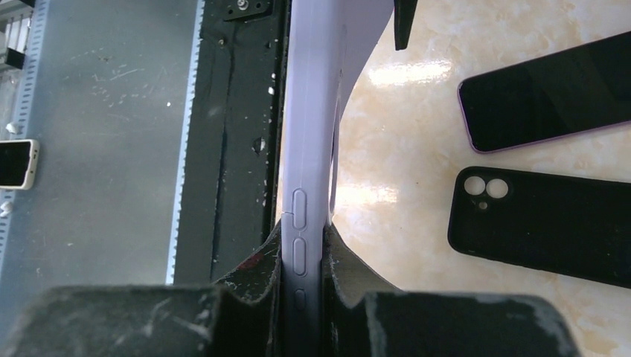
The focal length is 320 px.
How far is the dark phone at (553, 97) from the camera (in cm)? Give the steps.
True size ~ 7.0 cm
Endpoints: (542, 57), (563, 135)
Size in the image = sqrt((563 - 542)**2 + (135 - 57)**2) = 81 px
Depth = focal length * true size / size in the image = 320 * 7.0 / 81 = 27.7 cm
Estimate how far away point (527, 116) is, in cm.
26.8
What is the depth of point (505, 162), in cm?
27.5
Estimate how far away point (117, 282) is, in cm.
41.4
